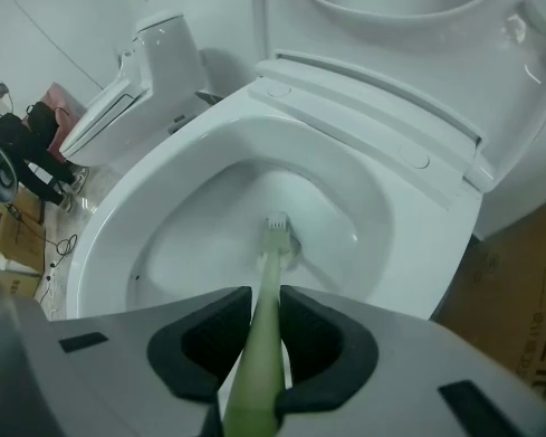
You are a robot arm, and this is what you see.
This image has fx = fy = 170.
Operator: Checking: how far is the brush handle @ (260, 334) from my camera right now? Not visible? Then just say 'N/A'.
Robot: Roughly 0.095 meters.
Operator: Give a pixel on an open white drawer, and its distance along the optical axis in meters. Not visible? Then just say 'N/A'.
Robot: N/A
